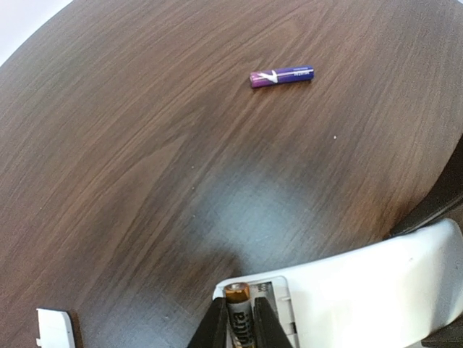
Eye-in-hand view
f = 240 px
Q: Suppose the gold-brown battery located at <236, 293> were placed in the purple battery located at <265, 77>'s spot. Would it appear larger in the camera image than it does now?
A: No
Q: Suppose a depth sensor read the gold-brown battery located at <236, 293> as exactly as far away as the purple battery located at <265, 77>, and the reading for the purple battery located at <265, 77> was accurate. Was the reading for the gold-brown battery located at <236, 293> too high or too low?
A: Too high
